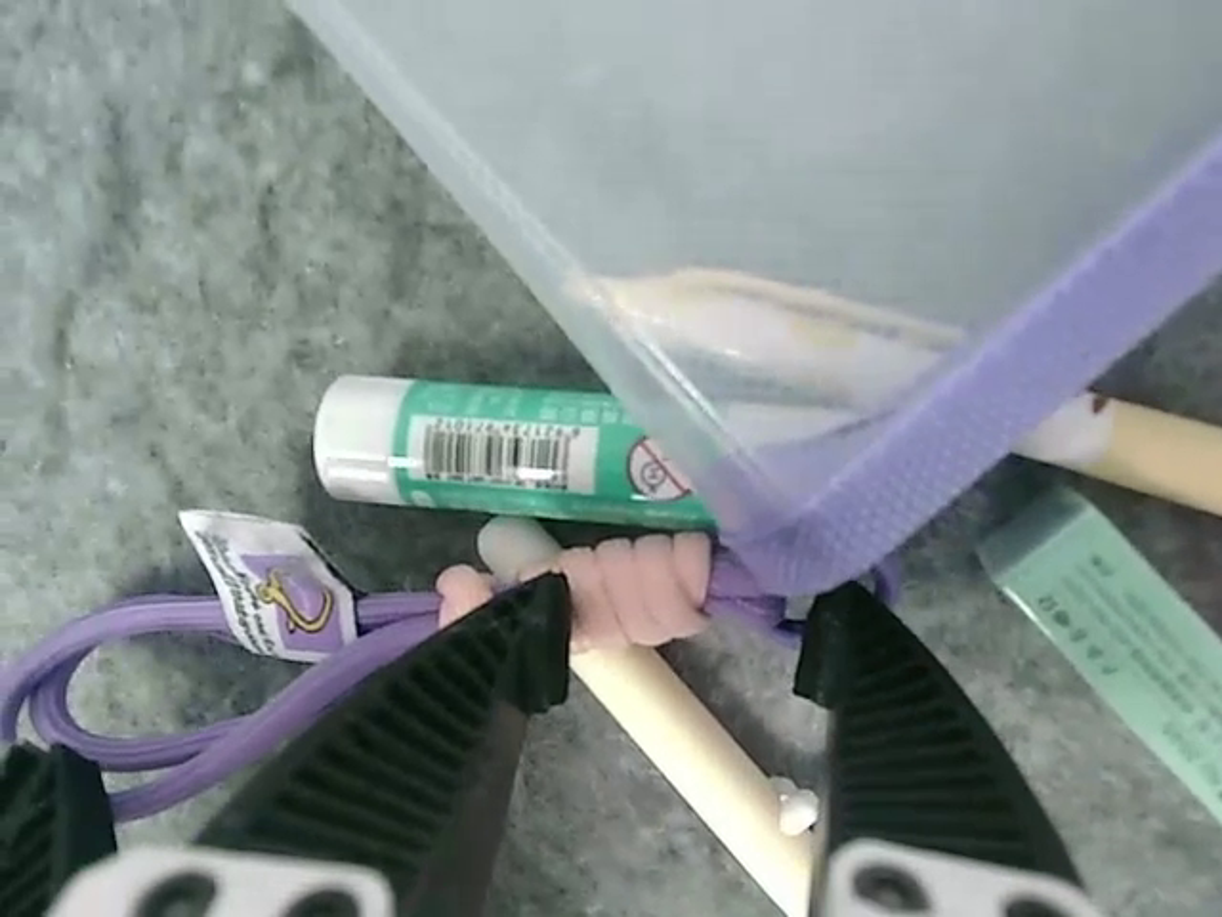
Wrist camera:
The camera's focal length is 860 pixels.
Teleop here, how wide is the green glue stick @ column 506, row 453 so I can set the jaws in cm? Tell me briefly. Best guess: 2 cm.
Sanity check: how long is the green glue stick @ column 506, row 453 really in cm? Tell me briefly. I make the green glue stick @ column 506, row 453 about 5 cm.
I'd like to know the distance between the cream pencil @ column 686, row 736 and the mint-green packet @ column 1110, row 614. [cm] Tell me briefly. Around 6 cm.
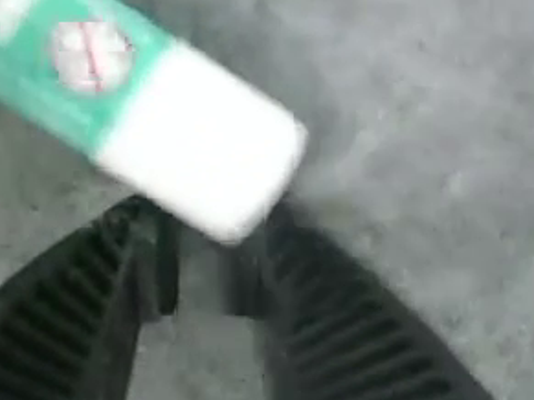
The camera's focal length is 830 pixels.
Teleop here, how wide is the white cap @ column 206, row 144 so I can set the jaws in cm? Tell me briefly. Best guess: 2 cm.
